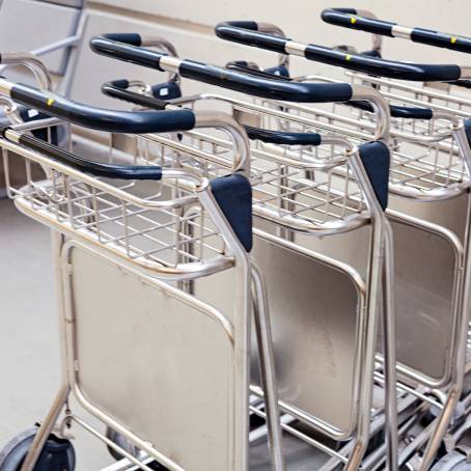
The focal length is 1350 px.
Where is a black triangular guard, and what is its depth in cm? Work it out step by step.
Position in the image: (236, 204)
Edge pixels: (226, 175), (250, 250)
Size in pixels = √((250 − 226)² + (250 − 175)²) = 79 px
Actual size ≈ 12.0 cm
Distance from the camera = focal length × actual size / size in pixels = 1350 × 12.0 / 79 = 205.1 cm
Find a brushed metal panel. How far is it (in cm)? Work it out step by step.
Position in the image: (305, 328)
Edge pixels: (259, 237), (349, 427)
Size in pixels = √((349 − 259)² + (427 − 237)²) = 210 px
Actual size ≈ 39.5 cm
Distance from the camera = focal length × actual size / size in pixels = 1350 × 39.5 / 210 = 253.9 cm
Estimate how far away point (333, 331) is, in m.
2.48
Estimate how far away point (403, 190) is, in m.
2.41
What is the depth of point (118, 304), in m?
2.39
